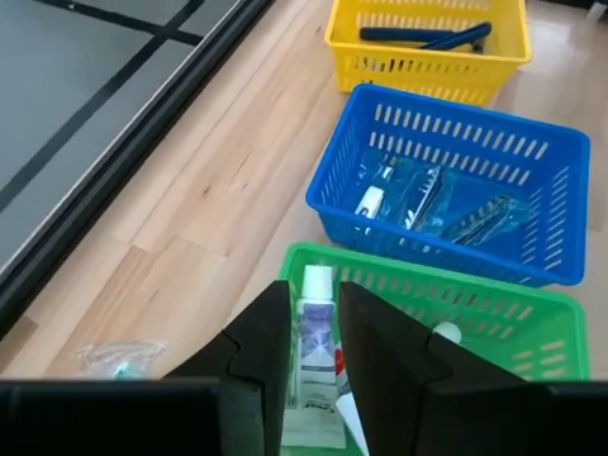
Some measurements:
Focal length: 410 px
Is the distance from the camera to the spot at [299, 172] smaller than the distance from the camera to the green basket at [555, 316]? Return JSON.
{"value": false}
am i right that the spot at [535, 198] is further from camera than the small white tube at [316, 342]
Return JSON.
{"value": true}
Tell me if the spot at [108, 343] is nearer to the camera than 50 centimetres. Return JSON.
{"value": true}
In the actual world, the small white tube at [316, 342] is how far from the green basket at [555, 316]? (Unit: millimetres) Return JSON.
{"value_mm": 124}
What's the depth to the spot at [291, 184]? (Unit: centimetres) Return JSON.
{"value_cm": 32.2}
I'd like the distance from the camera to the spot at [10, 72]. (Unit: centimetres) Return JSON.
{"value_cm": 165.9}
